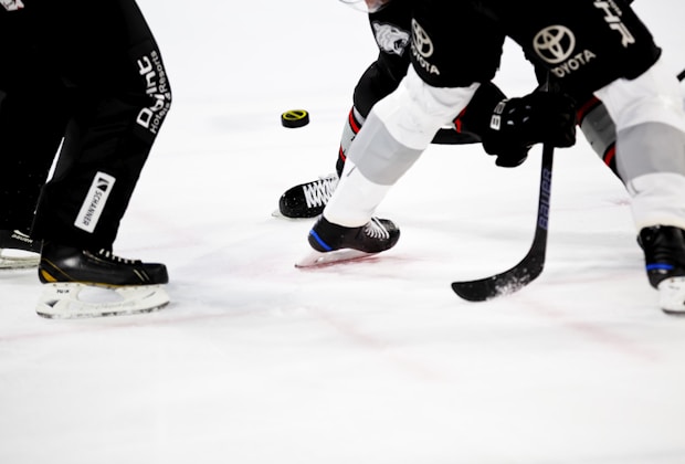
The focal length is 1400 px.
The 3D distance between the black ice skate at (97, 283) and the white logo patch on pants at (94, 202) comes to 0.6 feet.
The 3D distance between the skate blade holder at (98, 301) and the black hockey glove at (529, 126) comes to 3.5 feet.
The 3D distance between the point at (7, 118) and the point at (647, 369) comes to 5.6 feet.
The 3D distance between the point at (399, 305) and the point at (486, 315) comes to 0.7 feet.
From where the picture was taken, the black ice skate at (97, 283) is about 10.5 feet away.
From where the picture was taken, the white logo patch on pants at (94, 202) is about 10.3 feet away.
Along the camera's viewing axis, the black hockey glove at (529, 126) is 9.9 feet out.
